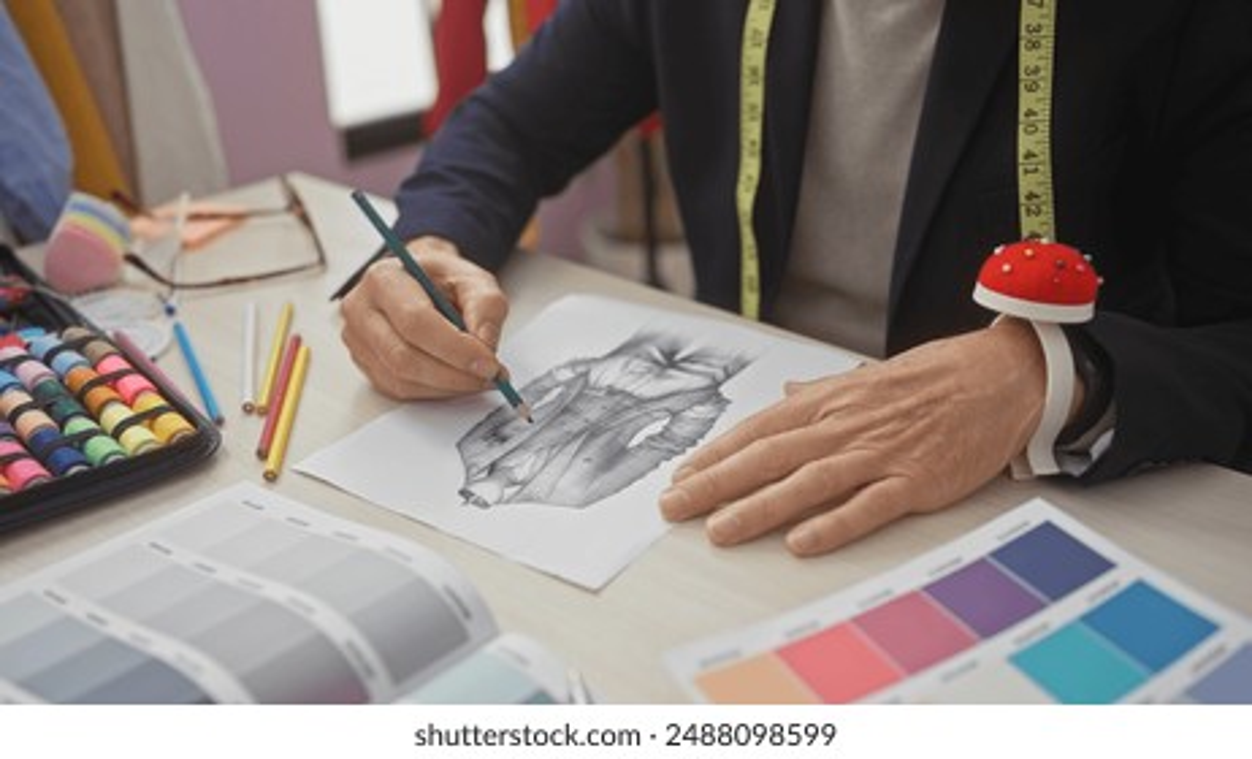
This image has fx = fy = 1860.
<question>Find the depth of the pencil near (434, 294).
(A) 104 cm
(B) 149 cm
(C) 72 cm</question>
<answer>A</answer>
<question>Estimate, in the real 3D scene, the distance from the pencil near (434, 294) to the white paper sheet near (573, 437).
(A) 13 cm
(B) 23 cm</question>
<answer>A</answer>
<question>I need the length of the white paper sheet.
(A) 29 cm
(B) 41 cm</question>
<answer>A</answer>
